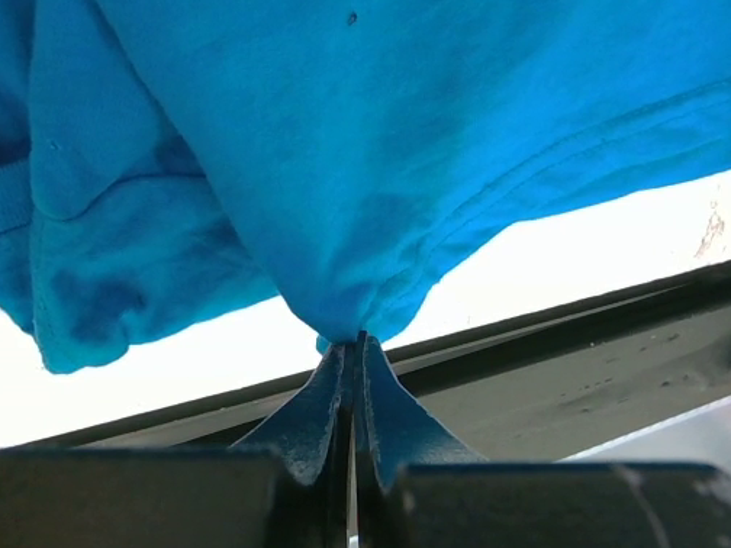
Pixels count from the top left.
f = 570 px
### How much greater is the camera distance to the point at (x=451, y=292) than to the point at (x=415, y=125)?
approximately 8.4 centimeters

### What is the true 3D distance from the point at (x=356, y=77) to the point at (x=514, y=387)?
approximately 20.1 centimeters

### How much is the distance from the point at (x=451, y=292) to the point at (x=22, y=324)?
approximately 13.7 centimeters

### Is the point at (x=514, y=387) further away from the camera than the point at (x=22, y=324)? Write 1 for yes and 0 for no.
1

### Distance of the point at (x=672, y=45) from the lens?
approximately 14.2 centimeters

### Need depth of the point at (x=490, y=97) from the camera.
approximately 12.8 centimeters

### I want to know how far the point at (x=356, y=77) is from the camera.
approximately 11.5 centimeters

